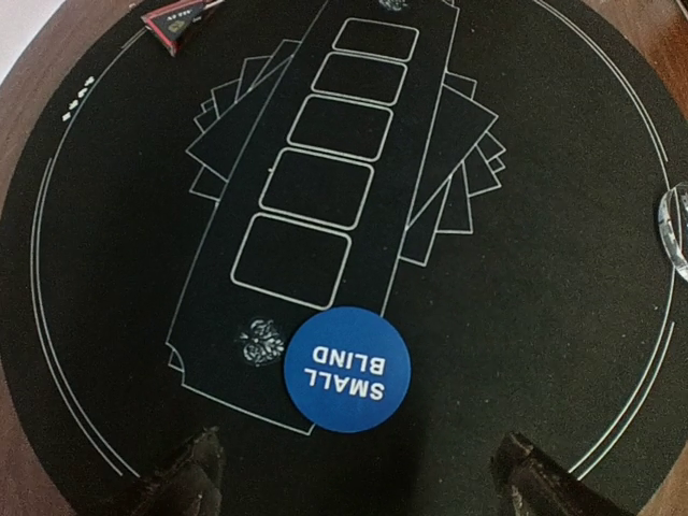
Tell me how much farther the gripper must advance to line up with the blue disc. A rough figure will do.
5 centimeters

